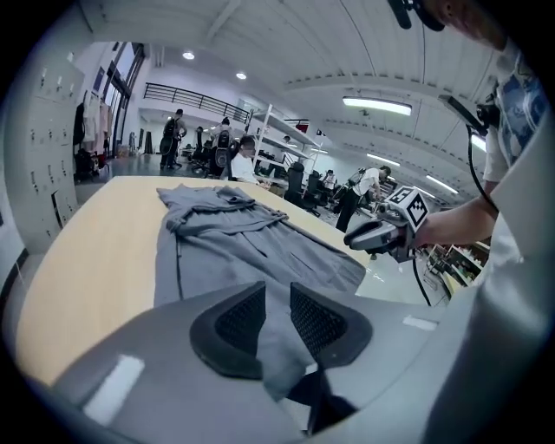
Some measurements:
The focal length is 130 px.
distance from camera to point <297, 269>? About 28.5 centimeters
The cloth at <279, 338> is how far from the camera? About 13.9 centimeters
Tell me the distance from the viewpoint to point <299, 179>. About 257.7 centimeters
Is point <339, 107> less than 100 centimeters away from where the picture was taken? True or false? False
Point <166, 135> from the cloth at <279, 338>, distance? About 415.0 centimeters
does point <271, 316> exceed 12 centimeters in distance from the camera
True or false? True
